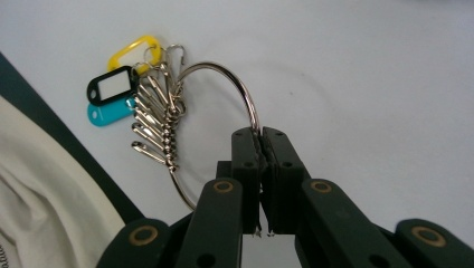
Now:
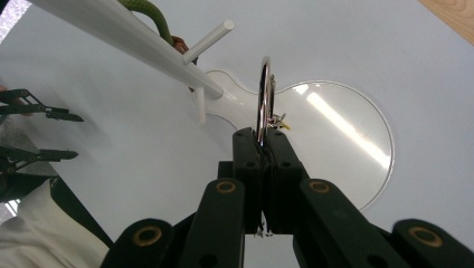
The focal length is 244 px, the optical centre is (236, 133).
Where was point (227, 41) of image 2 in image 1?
out of view
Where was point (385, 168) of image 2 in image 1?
out of view
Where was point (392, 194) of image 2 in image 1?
out of view
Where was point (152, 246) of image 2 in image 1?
on the gripper
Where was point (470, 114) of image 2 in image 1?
out of view
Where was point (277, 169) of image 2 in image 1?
on the gripper
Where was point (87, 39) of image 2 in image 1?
out of view
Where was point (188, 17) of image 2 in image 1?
out of view
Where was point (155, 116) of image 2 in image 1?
out of view
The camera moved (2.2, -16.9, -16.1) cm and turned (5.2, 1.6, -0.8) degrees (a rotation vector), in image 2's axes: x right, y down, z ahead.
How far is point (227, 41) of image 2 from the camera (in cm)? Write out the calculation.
In image 1: out of view, so can't triangulate
Estimated depth ≈ 31.8 cm
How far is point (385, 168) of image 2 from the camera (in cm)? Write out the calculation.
In image 1: out of view, so can't triangulate
Estimated depth ≈ 28.1 cm
